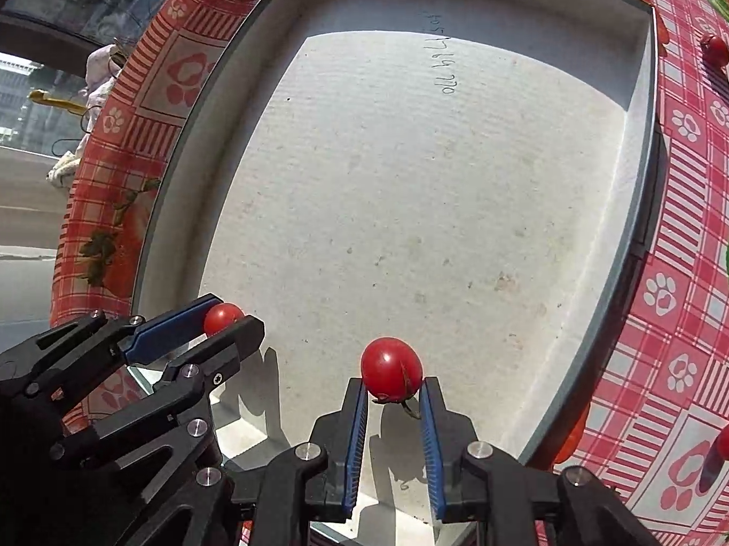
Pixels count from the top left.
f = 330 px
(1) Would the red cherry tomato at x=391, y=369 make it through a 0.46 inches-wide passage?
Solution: no
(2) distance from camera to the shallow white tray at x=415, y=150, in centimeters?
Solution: 13.2 centimeters
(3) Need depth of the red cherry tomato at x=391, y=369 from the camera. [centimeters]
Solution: 11.2 centimeters
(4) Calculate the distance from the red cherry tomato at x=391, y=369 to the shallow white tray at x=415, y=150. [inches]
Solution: 3.6 inches
